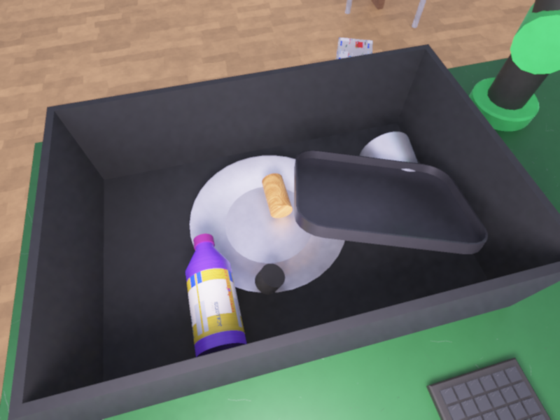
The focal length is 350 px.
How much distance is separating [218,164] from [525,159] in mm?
585

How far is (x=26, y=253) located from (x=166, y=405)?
34.2cm

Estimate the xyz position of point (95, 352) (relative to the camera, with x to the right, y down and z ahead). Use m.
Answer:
(-0.246, 0.190, 0.470)

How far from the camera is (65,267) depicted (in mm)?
440

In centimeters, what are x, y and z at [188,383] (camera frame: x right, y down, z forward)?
(-10.0, 19.0, 38.5)

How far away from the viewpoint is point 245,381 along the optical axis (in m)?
0.476

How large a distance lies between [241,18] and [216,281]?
193.0 centimetres

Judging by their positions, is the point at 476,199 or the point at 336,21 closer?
the point at 476,199

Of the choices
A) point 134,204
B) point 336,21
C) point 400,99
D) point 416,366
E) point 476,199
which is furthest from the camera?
point 336,21

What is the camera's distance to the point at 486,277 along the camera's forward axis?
549mm

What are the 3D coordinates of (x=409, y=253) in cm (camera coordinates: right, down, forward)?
(20.9, 7.0, 57.0)

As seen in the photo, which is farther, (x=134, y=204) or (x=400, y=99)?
(x=400, y=99)

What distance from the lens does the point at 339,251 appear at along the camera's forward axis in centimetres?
54.5

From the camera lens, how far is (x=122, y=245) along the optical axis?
1.895 ft

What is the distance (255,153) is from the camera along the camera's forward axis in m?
0.678

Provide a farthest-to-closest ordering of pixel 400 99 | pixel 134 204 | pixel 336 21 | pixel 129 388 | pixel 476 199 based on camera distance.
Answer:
pixel 336 21 > pixel 400 99 > pixel 134 204 > pixel 476 199 > pixel 129 388

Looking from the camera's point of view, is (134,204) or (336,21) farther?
(336,21)

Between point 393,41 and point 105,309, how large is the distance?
1.910m

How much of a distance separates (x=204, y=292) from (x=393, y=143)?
376mm

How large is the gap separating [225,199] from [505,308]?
470mm

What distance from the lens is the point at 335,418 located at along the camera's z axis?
0.453 meters

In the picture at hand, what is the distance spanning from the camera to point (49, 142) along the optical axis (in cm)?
47.2

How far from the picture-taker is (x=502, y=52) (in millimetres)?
1824
